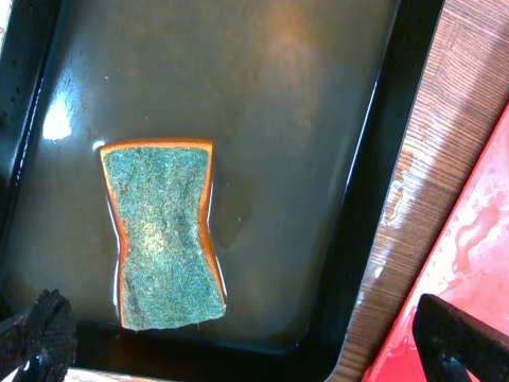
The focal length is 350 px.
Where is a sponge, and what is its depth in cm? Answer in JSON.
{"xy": [156, 170], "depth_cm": 16.4}
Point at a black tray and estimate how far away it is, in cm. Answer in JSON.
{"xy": [223, 350], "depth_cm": 20.2}
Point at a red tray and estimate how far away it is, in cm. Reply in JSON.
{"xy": [503, 266], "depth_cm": 24.6}
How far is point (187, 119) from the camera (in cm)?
18.9
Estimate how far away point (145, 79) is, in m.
0.183
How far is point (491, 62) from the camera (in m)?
0.228
